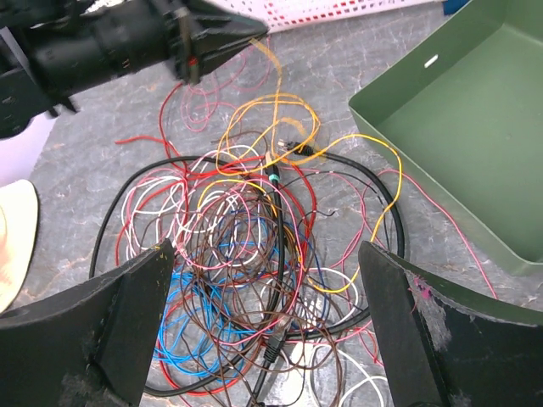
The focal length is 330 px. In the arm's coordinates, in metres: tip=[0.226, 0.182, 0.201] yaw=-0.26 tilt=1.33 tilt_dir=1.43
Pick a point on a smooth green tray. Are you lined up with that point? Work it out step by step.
Smooth green tray: pixel (461, 116)
Where the gripper would land, going straight down: (356, 303)
Error right in the image ≈ 0.122 m
Error up in the image ≈ 0.167 m
Image right, in the arm's axes = (cos(yaw), sin(yaw)) = (cos(-0.26), sin(-0.26)) = (0.966, -0.257)
Image up, in the arm's axes = (-sin(yaw), cos(yaw)) = (0.257, 0.966)
Move = error right × image right + error up × image up = 0.122 × (0.966, -0.257) + 0.167 × (0.257, 0.966) = (0.161, 0.130) m
Goal = tip + move = (0.226, 0.182) + (0.161, 0.130) = (0.387, 0.312) m
Length of the move = √(0.161² + 0.130²) = 0.207 m
Lined up (within 0.02 m)? 0.207 ≥ 0.02, so no
